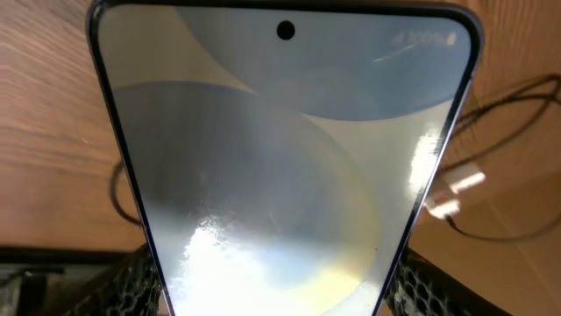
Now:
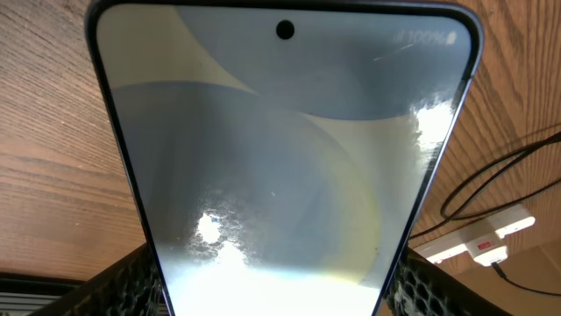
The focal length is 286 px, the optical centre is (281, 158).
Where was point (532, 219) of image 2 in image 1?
[482, 175]
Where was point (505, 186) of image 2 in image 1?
[461, 145]
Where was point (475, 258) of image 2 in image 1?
[431, 211]
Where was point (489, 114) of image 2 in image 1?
hidden
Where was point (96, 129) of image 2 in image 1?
[39, 84]
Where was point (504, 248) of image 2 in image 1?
[456, 202]
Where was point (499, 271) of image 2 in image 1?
[450, 222]
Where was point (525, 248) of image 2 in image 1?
[474, 201]
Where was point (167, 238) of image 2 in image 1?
moved
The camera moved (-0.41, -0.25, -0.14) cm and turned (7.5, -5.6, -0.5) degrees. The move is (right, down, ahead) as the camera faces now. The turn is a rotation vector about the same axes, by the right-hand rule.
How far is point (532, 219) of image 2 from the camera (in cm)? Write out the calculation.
Match in image 1: (482, 175)
Lens distortion: small
Corrected for the turn = (482, 175) rotated by (-7.5, 5.6, 0.5) degrees = (531, 218)
Parallax in x = 531 - 532 = -1 px, too small to triangulate
Depth ~ 43.2 cm
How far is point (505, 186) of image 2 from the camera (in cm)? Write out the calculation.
Match in image 1: (461, 145)
Lens distortion: small
Corrected for the turn = (461, 145) rotated by (-7.5, 5.6, 0.5) degrees = (503, 185)
Parallax in x = 503 - 505 = -2 px, too small to triangulate
Depth ~ 37.7 cm
